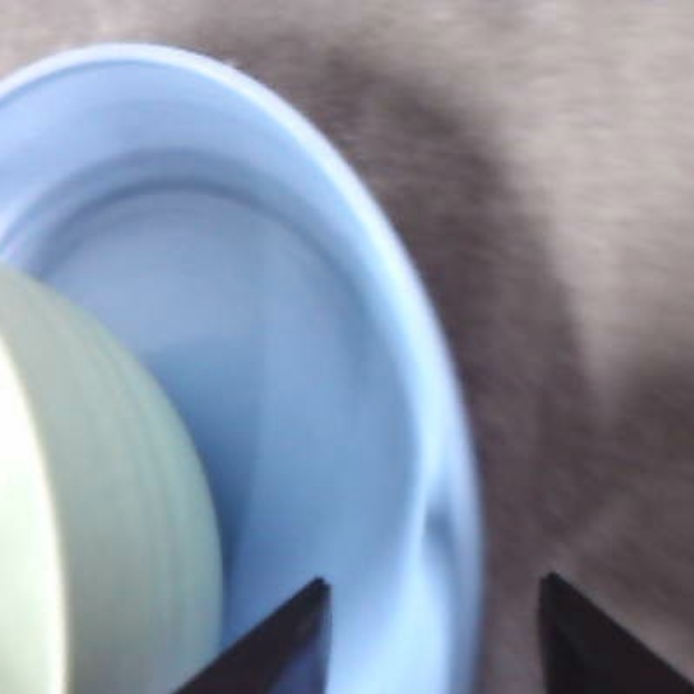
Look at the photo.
Determine the lateral and vertical displacement of the end effector required to align it with the blue plate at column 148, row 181 in the tool frame. Give it in cm. Use a full sentence.
Lining up the fingers on the blue plate means moving them 6.6 cm left and 5.7 cm up.
For alignment with the bowl at column 28, row 625, what lateral step should the arm take in cm? Use a full sentence.
The side offset from the fingertips to the bowl at column 28, row 625 works out to 9.0 cm left.
How far do you have to raise or lower the gripper, in its own frame, to point straight at the bowl at column 28, row 625 in cm? Use a full sentence.
For the arm to point straight at the bowl at column 28, row 625, its up/down shift in the gripper's own frame is 3.5 cm down.
Estimate the camera's range to the blue plate. Give it in cm. Use a full sentence.
The distance between the lens and the blue plate is 18.1 cm.
